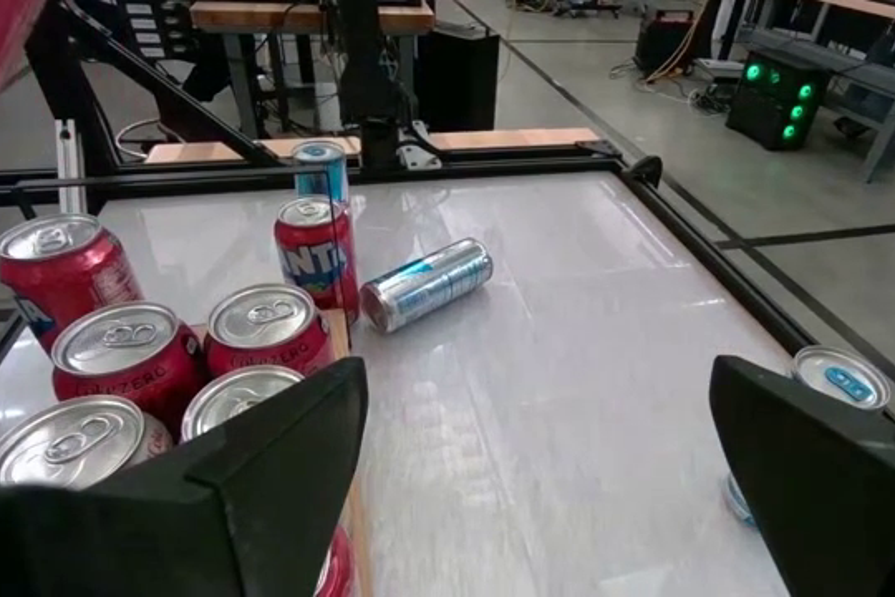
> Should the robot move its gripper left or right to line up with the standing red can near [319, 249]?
Left
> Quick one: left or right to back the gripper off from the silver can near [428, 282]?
Right
